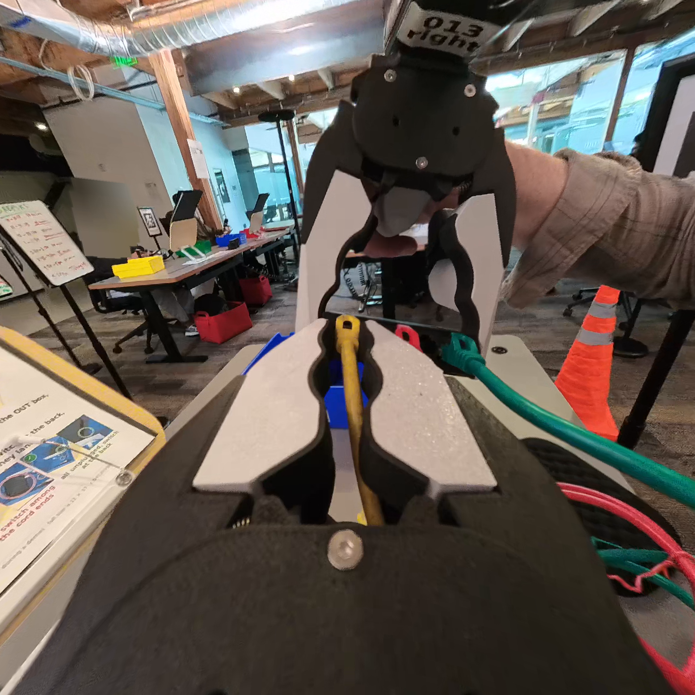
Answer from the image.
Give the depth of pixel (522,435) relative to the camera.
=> Around 46.3 centimetres.
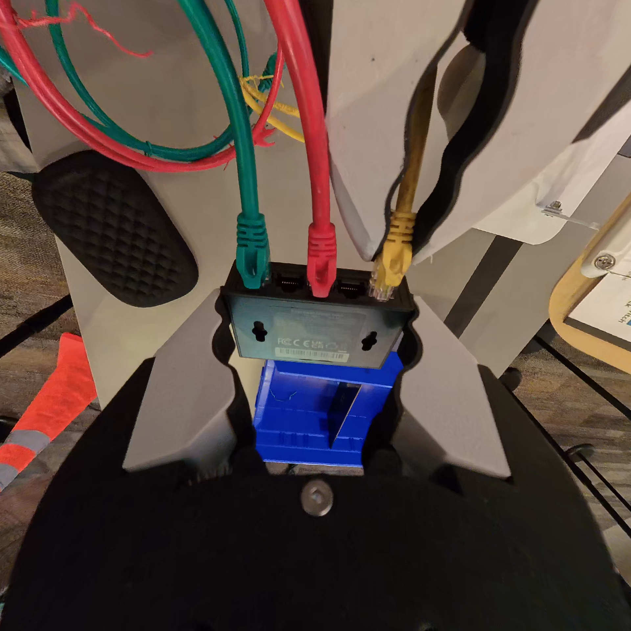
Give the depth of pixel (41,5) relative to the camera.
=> Around 23.0 centimetres.
